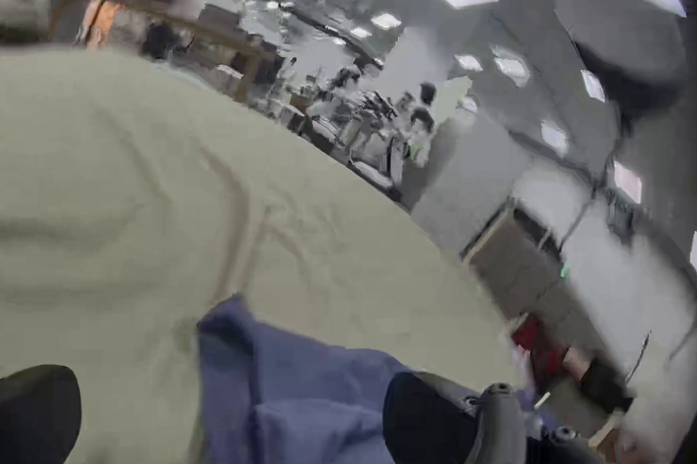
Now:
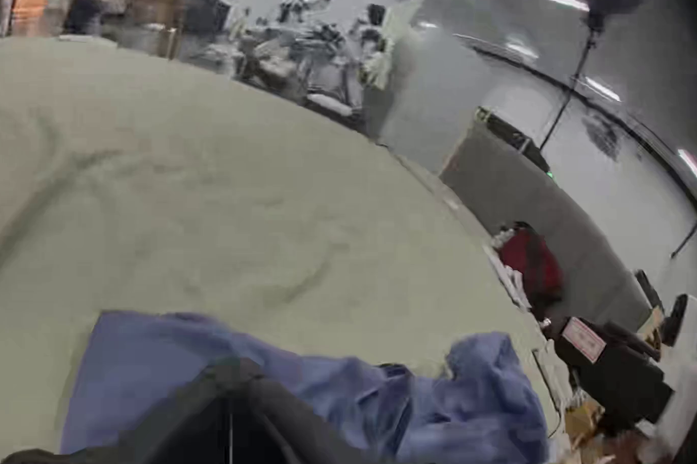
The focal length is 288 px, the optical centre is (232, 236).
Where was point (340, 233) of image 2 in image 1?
[418, 301]
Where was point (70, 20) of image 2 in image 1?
[151, 46]
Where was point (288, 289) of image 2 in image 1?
[402, 336]
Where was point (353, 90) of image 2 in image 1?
[395, 164]
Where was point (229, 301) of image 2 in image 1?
[377, 339]
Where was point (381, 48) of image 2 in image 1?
[428, 127]
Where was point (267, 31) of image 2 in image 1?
[321, 92]
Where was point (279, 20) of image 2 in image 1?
[335, 84]
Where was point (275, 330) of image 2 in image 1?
[402, 361]
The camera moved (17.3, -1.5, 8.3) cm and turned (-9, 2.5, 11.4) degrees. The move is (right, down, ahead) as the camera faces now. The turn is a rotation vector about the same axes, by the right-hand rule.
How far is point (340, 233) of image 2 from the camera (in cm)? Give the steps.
Same point in image 1: (418, 301)
Lens distortion: too large to triangulate
Depth by eye ~ 37.9 cm
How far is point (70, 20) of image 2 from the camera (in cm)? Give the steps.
Same point in image 1: (151, 46)
Lens distortion: too large to triangulate
Depth by eye ~ 165.0 cm
